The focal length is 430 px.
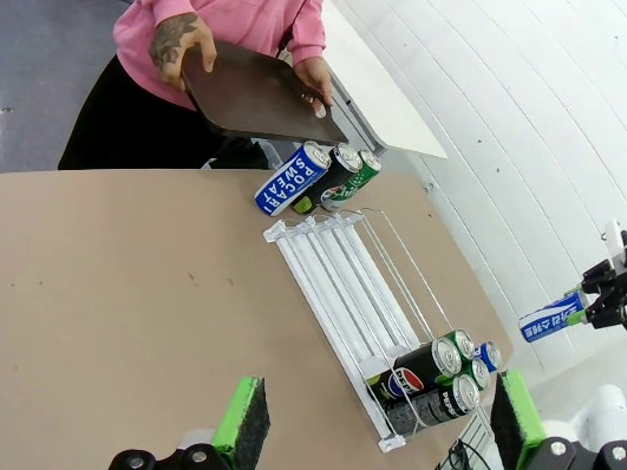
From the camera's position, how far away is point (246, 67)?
2.586 ft

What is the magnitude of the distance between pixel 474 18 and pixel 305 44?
1436mm

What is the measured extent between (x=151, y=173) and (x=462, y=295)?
78.3 cm

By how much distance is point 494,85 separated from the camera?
6.066ft

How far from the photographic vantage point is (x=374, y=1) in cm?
216.7

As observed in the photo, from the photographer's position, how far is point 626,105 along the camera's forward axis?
1.473m

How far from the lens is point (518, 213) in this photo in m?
1.869

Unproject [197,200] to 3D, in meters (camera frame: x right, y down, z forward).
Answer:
(-0.164, -0.050, 0.591)

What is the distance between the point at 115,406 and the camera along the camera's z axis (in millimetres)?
365

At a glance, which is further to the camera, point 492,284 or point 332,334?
point 492,284

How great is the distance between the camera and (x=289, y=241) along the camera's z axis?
670 millimetres

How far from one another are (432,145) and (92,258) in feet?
4.487

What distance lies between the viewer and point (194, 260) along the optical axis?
532 millimetres

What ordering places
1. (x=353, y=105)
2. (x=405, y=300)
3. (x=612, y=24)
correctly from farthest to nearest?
(x=612, y=24) > (x=353, y=105) > (x=405, y=300)

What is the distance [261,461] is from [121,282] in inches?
10.09

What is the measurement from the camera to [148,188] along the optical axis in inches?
21.27

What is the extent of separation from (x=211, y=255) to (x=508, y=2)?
6.468 ft

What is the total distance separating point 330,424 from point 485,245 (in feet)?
5.570

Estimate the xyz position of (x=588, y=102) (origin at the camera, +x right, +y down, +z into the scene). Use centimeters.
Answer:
(122.9, -60.8, 158.2)

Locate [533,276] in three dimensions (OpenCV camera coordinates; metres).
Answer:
(1.050, 0.193, 1.859)

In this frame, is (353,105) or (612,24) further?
(612,24)

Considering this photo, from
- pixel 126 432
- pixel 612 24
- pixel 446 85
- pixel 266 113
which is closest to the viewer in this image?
pixel 126 432

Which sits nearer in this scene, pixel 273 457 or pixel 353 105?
pixel 273 457
